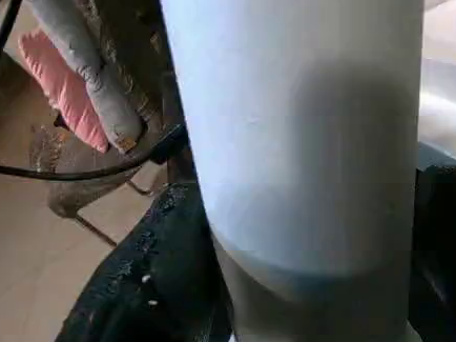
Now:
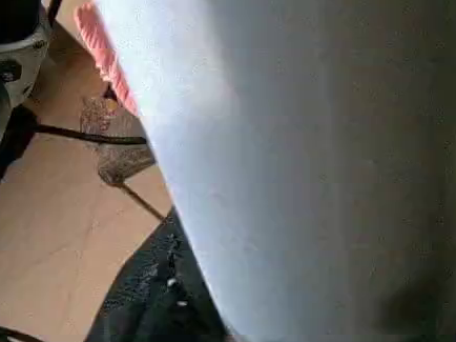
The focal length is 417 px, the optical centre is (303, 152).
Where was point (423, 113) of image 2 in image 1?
moved
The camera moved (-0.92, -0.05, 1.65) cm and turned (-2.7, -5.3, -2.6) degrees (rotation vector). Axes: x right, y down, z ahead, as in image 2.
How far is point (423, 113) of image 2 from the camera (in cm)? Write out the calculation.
Match in image 1: it moved, so can't triangulate
Depth ≈ 4.4 cm
